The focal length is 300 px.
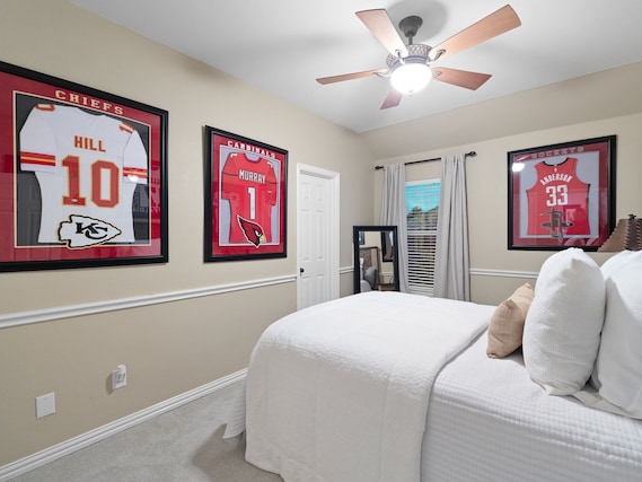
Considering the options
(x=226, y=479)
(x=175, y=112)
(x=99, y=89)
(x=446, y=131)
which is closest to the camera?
(x=226, y=479)

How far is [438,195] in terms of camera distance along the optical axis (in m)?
3.92

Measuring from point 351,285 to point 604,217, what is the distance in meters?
2.78

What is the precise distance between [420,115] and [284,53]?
6.00 ft

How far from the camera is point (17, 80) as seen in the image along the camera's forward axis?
167cm

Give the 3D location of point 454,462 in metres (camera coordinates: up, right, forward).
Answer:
(-0.79, 0.48, 1.06)

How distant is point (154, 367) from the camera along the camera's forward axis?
2192 mm

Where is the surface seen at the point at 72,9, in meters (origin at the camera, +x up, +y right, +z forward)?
(1.36, -1.46, 1.84)

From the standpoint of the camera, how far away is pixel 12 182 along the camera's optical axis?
1.66m

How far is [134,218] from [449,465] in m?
2.22

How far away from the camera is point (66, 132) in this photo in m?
1.82

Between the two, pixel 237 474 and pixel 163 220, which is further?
pixel 163 220

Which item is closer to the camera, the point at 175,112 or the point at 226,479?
the point at 226,479

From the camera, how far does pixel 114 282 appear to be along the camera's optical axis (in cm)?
202

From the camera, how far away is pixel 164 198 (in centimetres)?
224

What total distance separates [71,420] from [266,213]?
1.98m

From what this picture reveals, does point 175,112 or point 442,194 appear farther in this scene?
point 442,194

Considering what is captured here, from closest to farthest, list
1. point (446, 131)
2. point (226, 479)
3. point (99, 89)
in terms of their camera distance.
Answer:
1. point (226, 479)
2. point (99, 89)
3. point (446, 131)

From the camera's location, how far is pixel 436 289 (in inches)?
148

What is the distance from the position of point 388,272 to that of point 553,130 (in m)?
2.40

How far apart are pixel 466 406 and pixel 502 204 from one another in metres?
2.99

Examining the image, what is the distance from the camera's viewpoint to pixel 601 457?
2.73 ft

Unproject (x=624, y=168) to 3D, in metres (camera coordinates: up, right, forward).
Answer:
(0.68, 2.88, 2.74)
